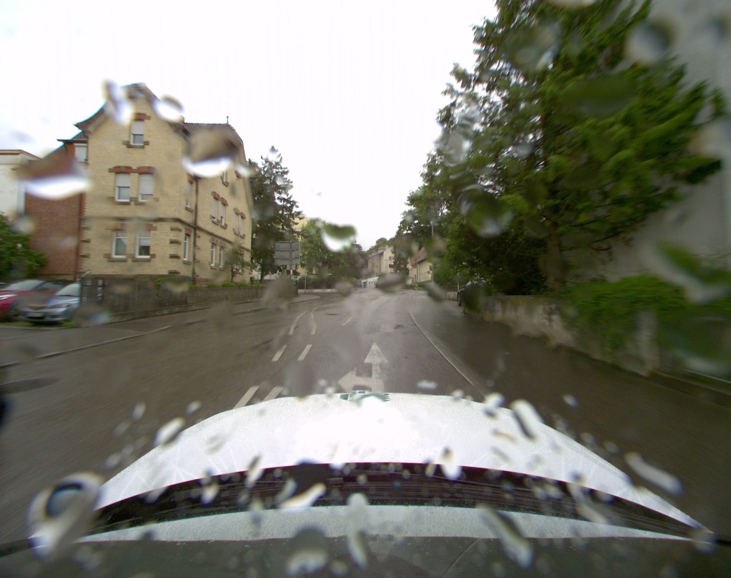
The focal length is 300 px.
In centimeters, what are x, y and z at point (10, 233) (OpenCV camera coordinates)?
(-1746, -268, 1451)

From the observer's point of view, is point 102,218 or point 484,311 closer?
point 484,311

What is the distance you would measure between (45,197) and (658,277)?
24.5m

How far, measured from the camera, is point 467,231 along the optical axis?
9443 mm

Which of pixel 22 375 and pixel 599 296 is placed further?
pixel 599 296

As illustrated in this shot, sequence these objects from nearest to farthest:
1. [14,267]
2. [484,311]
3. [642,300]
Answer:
1. [642,300]
2. [484,311]
3. [14,267]

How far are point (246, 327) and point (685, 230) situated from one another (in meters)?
11.2

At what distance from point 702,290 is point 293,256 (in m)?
25.7

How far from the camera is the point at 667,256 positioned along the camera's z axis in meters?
5.92

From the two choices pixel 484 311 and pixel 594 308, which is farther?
pixel 484 311

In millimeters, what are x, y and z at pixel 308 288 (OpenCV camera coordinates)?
(-8391, -147, 44573)

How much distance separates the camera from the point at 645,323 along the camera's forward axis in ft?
14.8

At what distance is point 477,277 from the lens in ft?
42.2

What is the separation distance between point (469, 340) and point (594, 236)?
4.04 meters

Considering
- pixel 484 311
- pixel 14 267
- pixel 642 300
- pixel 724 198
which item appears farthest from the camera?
pixel 14 267

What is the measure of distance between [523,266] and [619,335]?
18.0 feet

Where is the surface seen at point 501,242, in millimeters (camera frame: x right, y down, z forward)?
(4135, -1411, 9271)

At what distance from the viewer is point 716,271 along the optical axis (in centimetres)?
479

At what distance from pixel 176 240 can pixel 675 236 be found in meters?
18.9

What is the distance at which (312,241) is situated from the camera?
1860 inches

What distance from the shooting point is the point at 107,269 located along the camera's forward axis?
15.7 m

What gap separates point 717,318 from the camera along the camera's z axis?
4.32m

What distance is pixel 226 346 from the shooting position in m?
7.25
